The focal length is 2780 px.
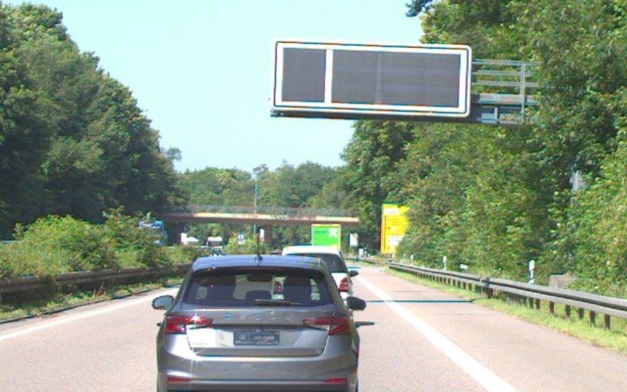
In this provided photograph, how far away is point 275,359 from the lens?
71.9 ft

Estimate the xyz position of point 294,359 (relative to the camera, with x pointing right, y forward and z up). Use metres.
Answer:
(-0.15, 21.91, -1.28)

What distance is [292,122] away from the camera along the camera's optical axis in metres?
78.8

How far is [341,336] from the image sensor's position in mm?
21858

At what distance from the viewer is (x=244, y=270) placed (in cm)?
2265

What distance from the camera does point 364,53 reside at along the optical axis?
78729mm

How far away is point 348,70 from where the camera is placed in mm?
78390

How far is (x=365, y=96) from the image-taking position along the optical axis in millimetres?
78808

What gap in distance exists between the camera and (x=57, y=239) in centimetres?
7352

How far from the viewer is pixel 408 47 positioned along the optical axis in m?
78.5
